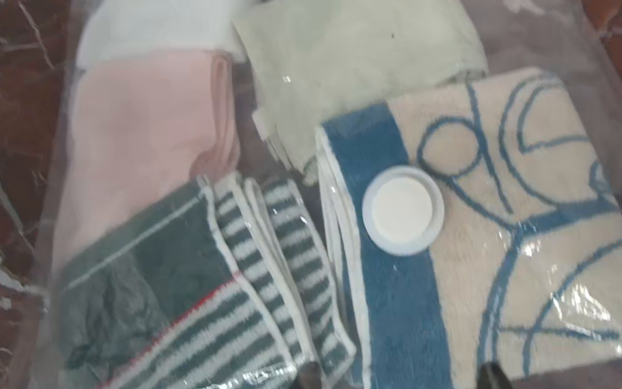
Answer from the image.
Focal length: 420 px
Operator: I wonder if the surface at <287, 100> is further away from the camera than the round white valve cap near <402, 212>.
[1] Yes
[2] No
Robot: 1
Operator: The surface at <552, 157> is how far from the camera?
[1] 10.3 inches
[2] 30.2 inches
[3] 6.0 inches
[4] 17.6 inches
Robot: 1
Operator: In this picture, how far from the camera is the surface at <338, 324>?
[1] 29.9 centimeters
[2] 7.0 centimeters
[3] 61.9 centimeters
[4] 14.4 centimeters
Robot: 1
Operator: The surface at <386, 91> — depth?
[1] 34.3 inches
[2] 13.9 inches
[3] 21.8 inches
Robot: 2
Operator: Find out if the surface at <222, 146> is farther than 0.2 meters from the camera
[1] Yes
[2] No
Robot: 1
